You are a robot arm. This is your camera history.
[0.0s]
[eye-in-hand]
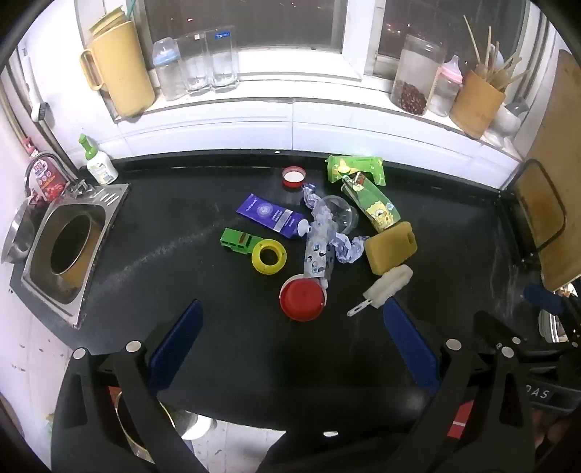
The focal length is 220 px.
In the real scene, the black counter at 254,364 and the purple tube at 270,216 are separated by 26.6 cm, point to point.
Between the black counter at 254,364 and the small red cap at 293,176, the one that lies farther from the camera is the small red cap.
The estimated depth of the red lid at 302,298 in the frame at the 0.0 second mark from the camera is 31.1 cm.
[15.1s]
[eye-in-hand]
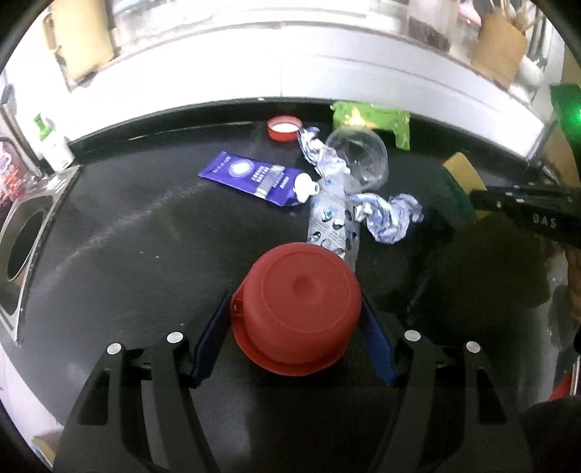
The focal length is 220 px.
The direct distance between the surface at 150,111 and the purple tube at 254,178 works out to 28.6 cm.
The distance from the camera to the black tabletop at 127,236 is 22.0 cm.
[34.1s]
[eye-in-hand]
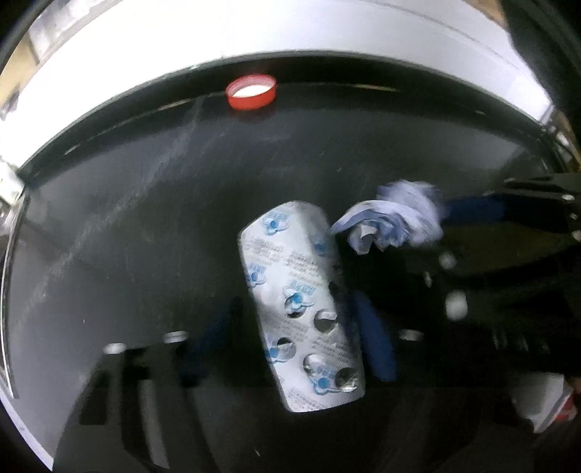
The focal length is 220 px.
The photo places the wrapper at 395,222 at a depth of 11.0 cm.
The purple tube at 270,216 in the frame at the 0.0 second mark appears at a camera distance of 42.3 cm.
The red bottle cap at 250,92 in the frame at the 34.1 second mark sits 19.6 cm from the camera.
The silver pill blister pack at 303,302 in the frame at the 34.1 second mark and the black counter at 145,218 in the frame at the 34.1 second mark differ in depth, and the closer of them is the silver pill blister pack.
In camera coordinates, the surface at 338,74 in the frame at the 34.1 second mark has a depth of 20.5 cm.
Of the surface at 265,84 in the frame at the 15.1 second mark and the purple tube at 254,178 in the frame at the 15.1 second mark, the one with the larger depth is the surface at 265,84 in the frame at the 15.1 second mark.
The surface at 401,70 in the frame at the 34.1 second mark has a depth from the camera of 19.1 cm.
